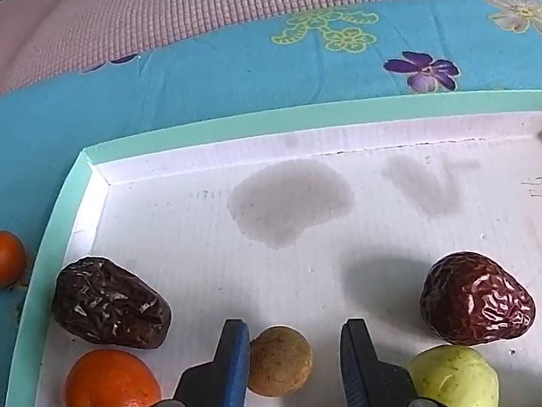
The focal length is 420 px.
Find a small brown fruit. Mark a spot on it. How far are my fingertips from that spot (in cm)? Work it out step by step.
Where the fingertips would meet: at (294, 340), depth ≈ 12.9 cm
Small brown fruit: at (280, 361), depth ≈ 13.6 cm
Forward = object depth − fingertip depth = 13.6 − 12.9 = 0.7 cm
Right of the fingertips ≈ -0.5 cm
Down from the fingertips ≈ 1.0 cm
Straight-line distance = √(forward² + right² + down²) = √(0.7² + (-0.5)² + 1.0²) = 1.3 cm
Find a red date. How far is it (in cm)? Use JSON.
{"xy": [478, 298], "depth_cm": 13.1}
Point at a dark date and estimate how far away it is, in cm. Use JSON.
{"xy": [109, 305], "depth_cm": 15.8}
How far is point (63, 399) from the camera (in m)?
0.16
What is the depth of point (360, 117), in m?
0.20
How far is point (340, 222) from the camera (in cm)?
19.3
